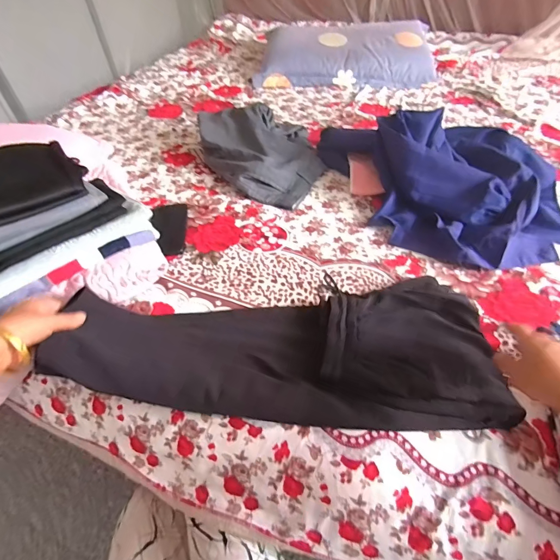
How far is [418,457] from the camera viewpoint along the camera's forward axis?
399 mm

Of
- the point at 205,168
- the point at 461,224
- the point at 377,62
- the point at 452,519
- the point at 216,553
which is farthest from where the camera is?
the point at 377,62

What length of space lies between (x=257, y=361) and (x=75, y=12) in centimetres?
171.8

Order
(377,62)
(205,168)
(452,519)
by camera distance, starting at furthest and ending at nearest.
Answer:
1. (377,62)
2. (205,168)
3. (452,519)

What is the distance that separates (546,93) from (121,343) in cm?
149.4

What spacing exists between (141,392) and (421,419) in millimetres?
359

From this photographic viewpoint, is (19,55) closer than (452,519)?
No

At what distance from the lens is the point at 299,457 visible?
0.402 m

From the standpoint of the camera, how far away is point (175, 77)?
4.238 feet

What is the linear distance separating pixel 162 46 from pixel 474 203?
1.832m

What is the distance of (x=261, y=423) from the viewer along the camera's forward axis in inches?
16.81

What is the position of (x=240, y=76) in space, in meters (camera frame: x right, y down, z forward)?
(-0.154, -0.796, 1.290)

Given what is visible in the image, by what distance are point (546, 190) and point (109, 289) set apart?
958 millimetres

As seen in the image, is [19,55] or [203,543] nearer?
[203,543]

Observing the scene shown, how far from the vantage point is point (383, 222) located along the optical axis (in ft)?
2.300

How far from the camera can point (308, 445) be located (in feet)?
1.342

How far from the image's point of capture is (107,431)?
46.3 cm

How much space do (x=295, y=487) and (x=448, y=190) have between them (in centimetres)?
61.5

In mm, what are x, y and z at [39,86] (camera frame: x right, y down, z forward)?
(-970, -781, 1330)

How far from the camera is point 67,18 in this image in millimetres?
1341

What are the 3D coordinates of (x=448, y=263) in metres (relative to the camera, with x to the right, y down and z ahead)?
(0.324, -0.032, 0.633)

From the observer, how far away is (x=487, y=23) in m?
1.337

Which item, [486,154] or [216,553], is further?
[486,154]
